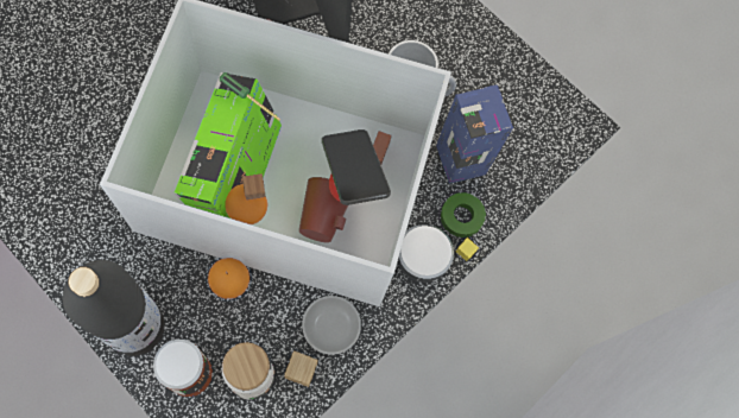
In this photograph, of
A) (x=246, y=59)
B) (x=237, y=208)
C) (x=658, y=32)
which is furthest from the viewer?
(x=658, y=32)

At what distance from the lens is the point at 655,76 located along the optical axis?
249.8 centimetres

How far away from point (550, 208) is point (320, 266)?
4.395ft

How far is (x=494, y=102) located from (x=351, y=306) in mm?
368

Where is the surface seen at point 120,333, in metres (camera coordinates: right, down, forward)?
(-0.319, 0.159, 1.049)

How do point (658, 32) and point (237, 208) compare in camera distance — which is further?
point (658, 32)

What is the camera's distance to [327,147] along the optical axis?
1.21 meters

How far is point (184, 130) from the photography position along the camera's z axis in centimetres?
133.1

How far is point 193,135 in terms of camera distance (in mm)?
1329

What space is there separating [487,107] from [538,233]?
1207 mm

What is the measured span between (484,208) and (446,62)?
271 mm

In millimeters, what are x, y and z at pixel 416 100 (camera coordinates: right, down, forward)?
(71, -164, 1248)

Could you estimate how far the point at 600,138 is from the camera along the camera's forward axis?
1381 mm

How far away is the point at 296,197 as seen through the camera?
130.9 centimetres

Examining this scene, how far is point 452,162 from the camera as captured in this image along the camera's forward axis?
1286mm

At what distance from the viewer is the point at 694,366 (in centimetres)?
122.8

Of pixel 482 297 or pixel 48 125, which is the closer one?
pixel 48 125

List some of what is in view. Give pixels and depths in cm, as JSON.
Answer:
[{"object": "cup", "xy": [320, 210], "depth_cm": 123.4}, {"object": "phone", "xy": [355, 168], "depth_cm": 118.2}, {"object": "can", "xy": [182, 368], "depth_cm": 110.0}, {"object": "cube", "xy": [301, 368], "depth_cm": 119.5}]
